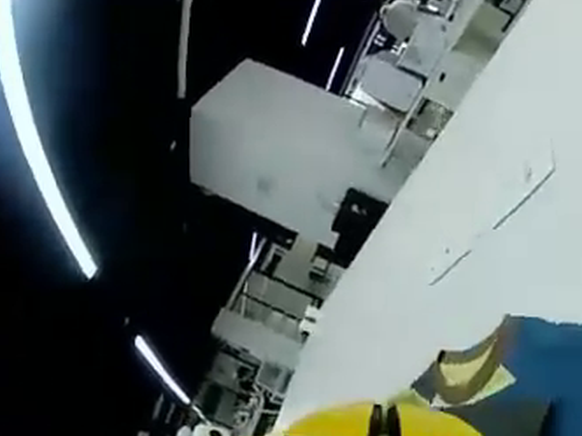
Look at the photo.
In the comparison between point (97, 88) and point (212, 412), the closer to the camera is point (97, 88).
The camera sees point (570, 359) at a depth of 0.20 m.
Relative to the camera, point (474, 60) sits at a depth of 1.93 m.
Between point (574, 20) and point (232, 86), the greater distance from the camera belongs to point (232, 86).
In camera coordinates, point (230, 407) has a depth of 5.61 m.
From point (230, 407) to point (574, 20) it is 6.44 m.
